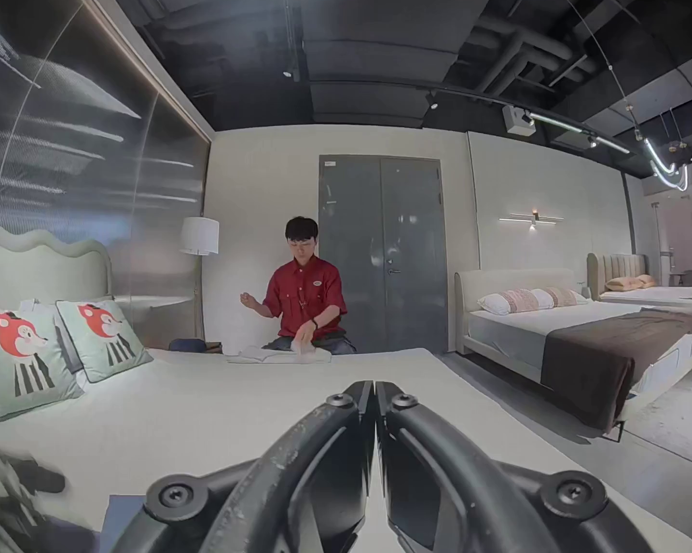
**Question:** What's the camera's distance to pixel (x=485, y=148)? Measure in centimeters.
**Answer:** 300.8 centimeters

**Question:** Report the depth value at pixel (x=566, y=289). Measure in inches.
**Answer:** 101.6 inches

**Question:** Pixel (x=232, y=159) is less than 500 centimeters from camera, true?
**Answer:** Yes

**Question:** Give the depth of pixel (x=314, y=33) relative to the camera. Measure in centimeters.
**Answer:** 158.1 centimeters

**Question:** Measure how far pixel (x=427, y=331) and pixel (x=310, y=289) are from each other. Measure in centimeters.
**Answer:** 185.1 centimeters

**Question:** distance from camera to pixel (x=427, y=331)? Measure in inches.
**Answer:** 117.6 inches

